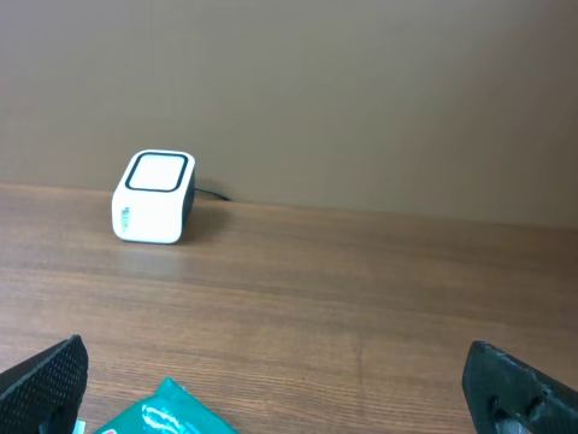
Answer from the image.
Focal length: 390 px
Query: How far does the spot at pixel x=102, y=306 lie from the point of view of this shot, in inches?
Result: 15.0 in
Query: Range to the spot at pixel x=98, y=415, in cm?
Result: 27.7 cm
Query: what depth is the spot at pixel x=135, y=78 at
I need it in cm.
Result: 56.4 cm
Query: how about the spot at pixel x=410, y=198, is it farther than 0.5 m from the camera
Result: Yep
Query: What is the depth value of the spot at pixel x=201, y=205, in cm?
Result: 61.8 cm
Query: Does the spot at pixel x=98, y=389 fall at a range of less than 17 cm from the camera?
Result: Nope
